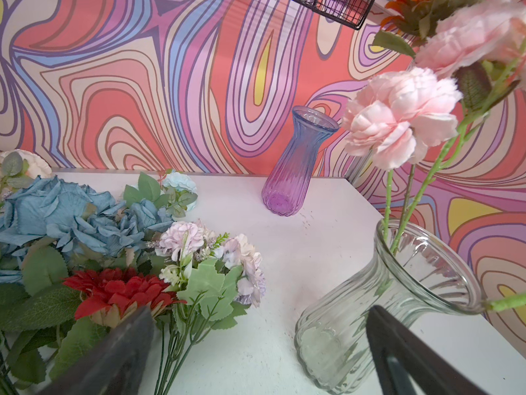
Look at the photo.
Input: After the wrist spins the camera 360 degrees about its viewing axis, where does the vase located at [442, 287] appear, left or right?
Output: right
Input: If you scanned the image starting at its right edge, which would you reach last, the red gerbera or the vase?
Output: the red gerbera
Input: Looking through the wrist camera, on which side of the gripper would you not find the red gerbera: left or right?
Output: right
